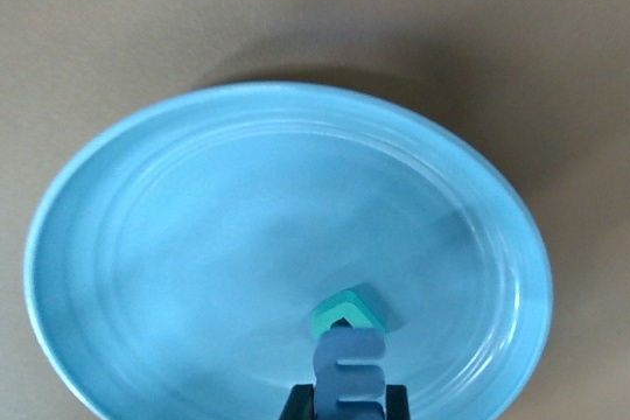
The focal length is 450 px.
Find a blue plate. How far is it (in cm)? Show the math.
Pixel: (190, 239)
Edges: (26, 284), (545, 250)
Span in pixels = sqrt((545 - 26)^2 + (284 - 250)^2) = 520 px
Real span: about 18.4 cm
Depth = focal length * real span / span in pixels = 450 * 18.4 / 520 = 15.9 cm
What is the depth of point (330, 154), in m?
0.158
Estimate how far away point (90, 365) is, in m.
0.187
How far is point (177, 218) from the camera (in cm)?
16.9
